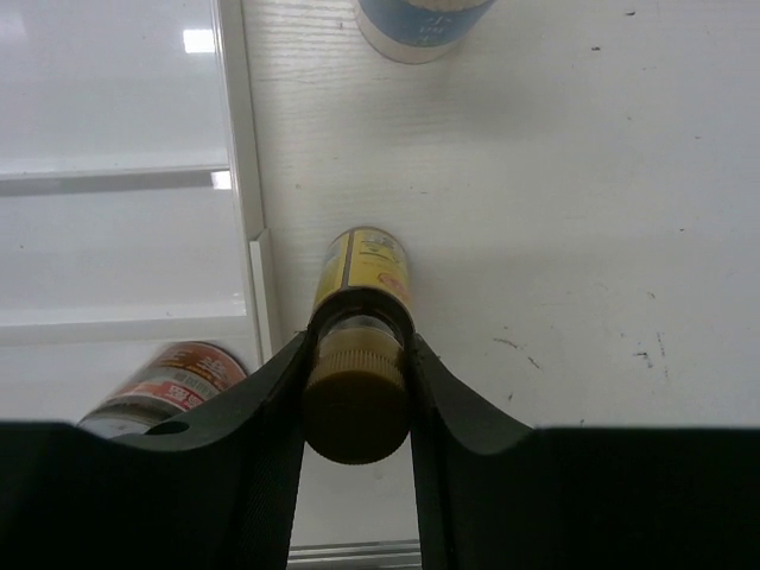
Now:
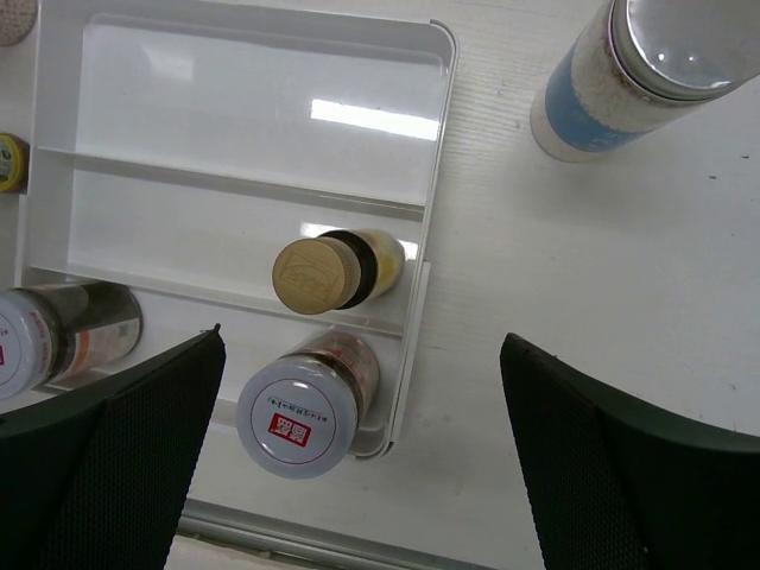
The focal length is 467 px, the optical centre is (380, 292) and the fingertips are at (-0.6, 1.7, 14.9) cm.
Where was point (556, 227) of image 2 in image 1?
[419, 152]
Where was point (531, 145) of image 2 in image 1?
[364, 49]
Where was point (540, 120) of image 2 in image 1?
[361, 14]
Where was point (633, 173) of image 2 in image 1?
[499, 63]
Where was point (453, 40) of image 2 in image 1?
out of view
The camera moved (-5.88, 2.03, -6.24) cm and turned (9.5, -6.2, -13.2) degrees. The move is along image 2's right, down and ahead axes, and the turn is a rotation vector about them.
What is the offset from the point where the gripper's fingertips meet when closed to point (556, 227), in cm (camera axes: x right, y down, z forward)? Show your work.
Same point in image 1: (419, 152)
Lens distortion: small
Corrected for the turn = (419, 152) rotated by (-9.5, 6.2, 13.2) degrees = (490, 249)
Shift in x = 490 - 556 = -66 px
Pixels from centre = 490 - 380 = 110 px
Depth = (focal length * move right - pixels from centre * move ahead) / shift = (467 * (-5.88) - 110 * (-6.24)) / (-66) = (-2745.96 - (-686.4)) / (-66) = -2059.56 / (-66) = 31.2 cm
Right of the camera = (x - centre x) * depth / focal length = (556 - 380) * 31.2 / 467 = 11.8 cm
Down from the camera = (y - centre y) * depth / focal length = (227 - 292) * 31.2 / 467 = -4.3 cm
Offset = (right, down, depth) - fingertips = (11.8, -4.3, 31.2) - (-0.6, 1.7, 14.9) = (12.4, -6.0, 16.3) cm
Would the fingertips close on that exact spot? no
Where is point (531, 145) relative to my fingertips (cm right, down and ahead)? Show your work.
Same point in image 1: (364, 49)
Lens distortion: small
Corrected for the turn = (364, 49) rotated by (-9.5, 6.2, 13.2) degrees = (458, 146)
Shift in x = 458 - 531 = -73 px
Pixels from centre = 458 - 380 = 78 px
Depth = (focal length * move right - pixels from centre * move ahead) / shift = (467 * (-5.88) - 78 * (-6.24)) / (-73) = (-2745.96 - (-486.72)) / (-73) = -2259.24 / (-73) = 30.9 cm
Right of the camera = (x - centre x) * depth / focal length = (531 - 380) * 30.9 / 467 = 10.0 cm
Down from the camera = (y - centre y) * depth / focal length = (145 - 292) * 30.9 / 467 = -9.7 cm
Offset = (right, down, depth) - fingertips = (10.0, -9.7, 30.9) - (-0.6, 1.7, 14.9) = (10.6, -11.4, 16.0) cm
Would the fingertips close on that exact spot? no
